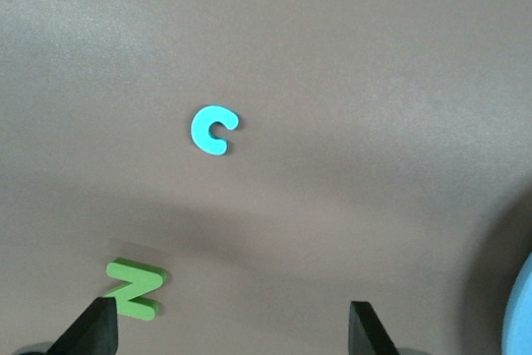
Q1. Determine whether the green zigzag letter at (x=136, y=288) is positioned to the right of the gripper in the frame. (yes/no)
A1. No

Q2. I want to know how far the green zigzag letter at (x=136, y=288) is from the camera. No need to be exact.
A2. 218 mm

